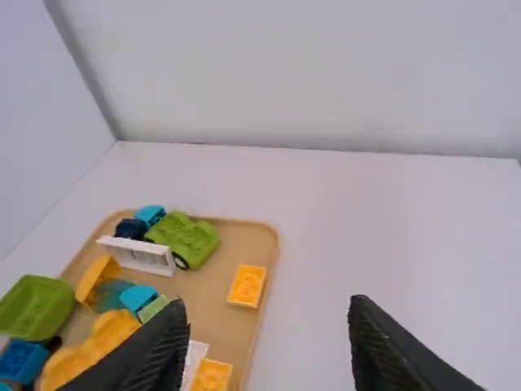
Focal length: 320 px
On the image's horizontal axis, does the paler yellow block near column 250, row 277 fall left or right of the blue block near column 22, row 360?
right
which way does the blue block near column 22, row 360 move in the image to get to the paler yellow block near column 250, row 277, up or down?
up
